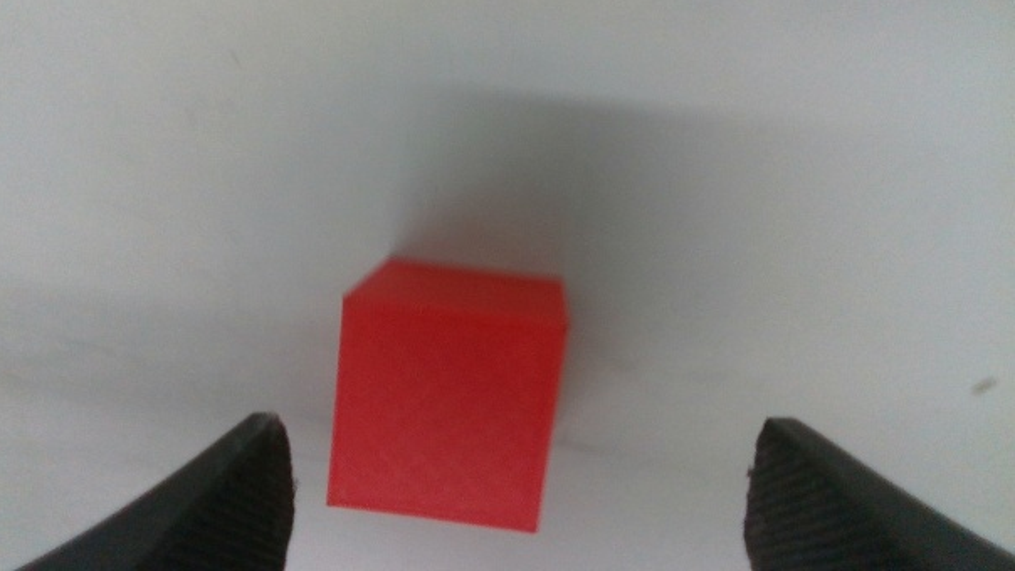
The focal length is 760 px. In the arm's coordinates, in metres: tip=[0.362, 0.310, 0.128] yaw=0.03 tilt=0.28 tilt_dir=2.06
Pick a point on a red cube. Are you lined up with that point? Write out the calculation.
Red cube: pixel (447, 387)
Going straight down, the gripper lands at: (534, 394)
Error right in the picture: about -0.019 m
Error up in the picture: about 0.001 m
Picture right, in the arm's axes = (cos(yaw), sin(yaw)) = (cos(0.03), sin(0.03)) = (1.000, 0.030)
Picture up, in the arm's axes = (-sin(yaw), cos(yaw)) = (-0.030, 1.000)
Move = error right * picture right + error up * picture up = -0.019 * (1.000, 0.030) + 0.001 * (-0.030, 1.000) = (-0.019, 0.000) m
New position = tip + move = (0.362, 0.310) + (-0.019, 0.000) = (0.343, 0.310) m
Length of the move = sqrt((-0.019)^2 + 0.000^2) = 0.019 m
Lined up (within 0.02 m)? 0.019 < 0.02, so yes
